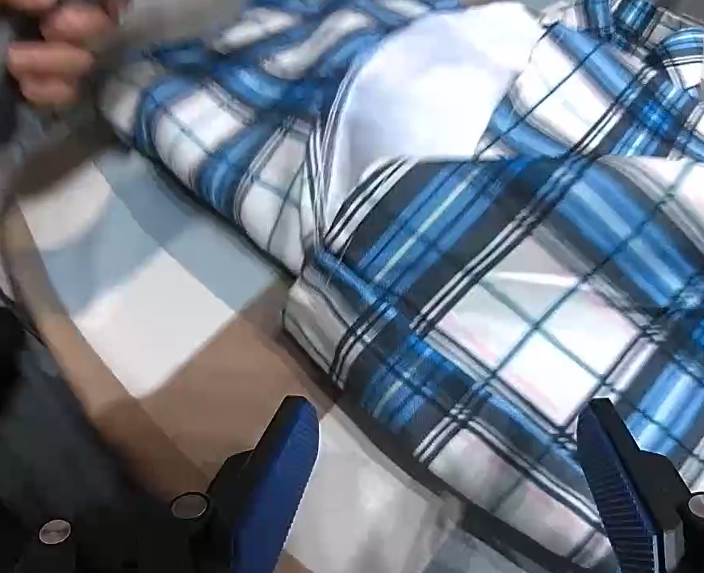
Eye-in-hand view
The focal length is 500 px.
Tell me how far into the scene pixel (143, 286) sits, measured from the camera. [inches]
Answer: 7.9
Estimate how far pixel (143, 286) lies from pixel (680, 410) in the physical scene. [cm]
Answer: 20.8
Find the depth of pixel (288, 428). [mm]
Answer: 99
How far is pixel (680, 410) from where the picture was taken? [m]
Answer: 0.127
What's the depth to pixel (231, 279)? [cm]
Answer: 20.1
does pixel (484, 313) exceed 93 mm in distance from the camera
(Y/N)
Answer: Y
